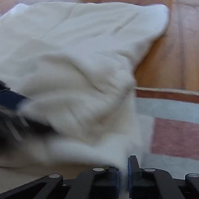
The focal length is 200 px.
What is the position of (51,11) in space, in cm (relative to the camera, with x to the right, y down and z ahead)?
(-15.2, -27.0, 57.5)

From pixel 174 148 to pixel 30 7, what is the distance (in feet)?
2.14

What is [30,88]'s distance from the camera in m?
0.22

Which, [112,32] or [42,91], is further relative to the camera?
[112,32]

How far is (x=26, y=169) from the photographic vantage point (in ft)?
0.61

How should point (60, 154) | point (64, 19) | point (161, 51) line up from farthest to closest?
point (64, 19)
point (161, 51)
point (60, 154)

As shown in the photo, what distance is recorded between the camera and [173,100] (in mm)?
275

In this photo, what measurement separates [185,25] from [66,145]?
464 mm

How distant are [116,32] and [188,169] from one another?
325 mm

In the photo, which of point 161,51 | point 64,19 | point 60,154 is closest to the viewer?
point 60,154

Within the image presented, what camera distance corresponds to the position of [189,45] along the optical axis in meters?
0.40

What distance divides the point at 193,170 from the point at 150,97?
122 mm

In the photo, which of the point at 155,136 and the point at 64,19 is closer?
the point at 155,136

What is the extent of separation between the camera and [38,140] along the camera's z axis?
185mm

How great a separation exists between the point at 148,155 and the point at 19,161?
139mm

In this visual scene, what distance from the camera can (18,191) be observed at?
0.251 ft

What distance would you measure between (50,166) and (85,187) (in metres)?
0.11

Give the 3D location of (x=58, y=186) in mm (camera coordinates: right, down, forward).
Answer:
(-19, 37, 82)

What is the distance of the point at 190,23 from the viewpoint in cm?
48.9

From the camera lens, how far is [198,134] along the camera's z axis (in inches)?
9.04

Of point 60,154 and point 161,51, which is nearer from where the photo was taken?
point 60,154

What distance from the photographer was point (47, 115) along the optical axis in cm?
18.9

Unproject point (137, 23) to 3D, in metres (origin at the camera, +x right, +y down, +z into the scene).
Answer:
(0.089, -0.187, 0.467)
